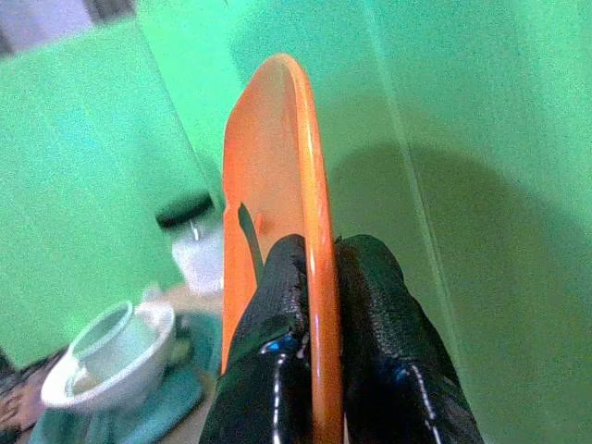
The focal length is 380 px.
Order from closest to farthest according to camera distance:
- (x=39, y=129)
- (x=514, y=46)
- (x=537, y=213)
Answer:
(x=514, y=46), (x=537, y=213), (x=39, y=129)

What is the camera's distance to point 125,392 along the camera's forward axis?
37.8cm

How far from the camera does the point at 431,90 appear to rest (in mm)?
148

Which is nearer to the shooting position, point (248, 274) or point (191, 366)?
point (248, 274)

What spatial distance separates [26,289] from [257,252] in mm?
573

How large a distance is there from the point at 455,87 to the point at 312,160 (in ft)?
0.288

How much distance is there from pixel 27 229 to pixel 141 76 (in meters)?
0.300

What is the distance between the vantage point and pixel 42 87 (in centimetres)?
55.4

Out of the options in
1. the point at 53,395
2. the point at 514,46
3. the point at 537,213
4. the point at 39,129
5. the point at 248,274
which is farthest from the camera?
the point at 39,129

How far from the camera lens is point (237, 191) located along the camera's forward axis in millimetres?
230

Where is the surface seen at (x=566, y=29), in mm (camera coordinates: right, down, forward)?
(71, -50, 99)

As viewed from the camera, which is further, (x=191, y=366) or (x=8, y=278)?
(x=8, y=278)

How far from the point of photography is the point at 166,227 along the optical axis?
0.568 metres

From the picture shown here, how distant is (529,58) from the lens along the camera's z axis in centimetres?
11.0

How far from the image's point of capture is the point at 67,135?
57.6cm

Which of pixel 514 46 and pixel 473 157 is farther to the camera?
pixel 473 157

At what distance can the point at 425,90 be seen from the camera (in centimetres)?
15.1

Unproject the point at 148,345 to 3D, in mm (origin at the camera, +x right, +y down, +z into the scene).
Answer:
(-166, 140, 415)

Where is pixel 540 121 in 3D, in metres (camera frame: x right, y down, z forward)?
(0.075, -0.030, 0.116)

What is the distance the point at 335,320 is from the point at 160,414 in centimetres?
40.4

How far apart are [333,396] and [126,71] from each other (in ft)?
2.112

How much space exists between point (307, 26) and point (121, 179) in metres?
0.508

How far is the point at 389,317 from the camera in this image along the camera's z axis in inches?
2.38
